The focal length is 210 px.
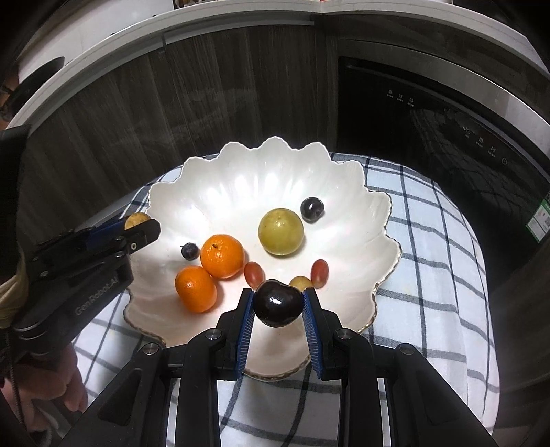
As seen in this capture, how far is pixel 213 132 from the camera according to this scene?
0.453 m

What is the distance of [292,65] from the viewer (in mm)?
399

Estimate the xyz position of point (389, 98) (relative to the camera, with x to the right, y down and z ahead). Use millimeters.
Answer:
(241, -298, 338)

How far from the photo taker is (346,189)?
234 millimetres

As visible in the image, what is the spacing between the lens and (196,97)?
1.211 ft

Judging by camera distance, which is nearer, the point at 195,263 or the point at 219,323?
the point at 219,323

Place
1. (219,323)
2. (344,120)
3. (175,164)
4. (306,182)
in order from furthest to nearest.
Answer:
(344,120) → (175,164) → (306,182) → (219,323)

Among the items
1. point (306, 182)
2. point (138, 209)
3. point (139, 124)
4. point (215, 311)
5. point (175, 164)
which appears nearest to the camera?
point (215, 311)

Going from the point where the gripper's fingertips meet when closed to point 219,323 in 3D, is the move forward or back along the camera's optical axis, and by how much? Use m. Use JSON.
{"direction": "back", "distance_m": 0.041}

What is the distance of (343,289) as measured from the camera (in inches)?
7.33

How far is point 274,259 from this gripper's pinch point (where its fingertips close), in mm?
101

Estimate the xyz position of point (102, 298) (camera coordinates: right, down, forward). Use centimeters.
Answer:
(-8.7, 3.0, 7.5)

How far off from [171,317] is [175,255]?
3.40 inches

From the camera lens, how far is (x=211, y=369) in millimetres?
60

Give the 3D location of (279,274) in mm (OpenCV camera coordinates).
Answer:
(2, 39, 217)

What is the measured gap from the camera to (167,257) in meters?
0.229

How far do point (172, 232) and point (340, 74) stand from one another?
536 mm

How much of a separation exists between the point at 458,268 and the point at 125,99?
2.099 ft

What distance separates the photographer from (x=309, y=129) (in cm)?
56.8

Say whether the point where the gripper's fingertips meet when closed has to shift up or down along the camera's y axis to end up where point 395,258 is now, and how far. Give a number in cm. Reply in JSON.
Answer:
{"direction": "up", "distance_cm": 2.0}

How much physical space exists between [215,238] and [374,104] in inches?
18.13

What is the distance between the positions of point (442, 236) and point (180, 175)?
0.364m

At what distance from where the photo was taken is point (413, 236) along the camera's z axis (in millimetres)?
229

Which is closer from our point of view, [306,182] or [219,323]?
[219,323]

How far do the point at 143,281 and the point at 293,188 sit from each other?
216 mm

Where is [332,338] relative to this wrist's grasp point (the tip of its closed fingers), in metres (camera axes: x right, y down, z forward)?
(0.021, 0.005, -0.051)

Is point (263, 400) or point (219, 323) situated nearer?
point (219, 323)
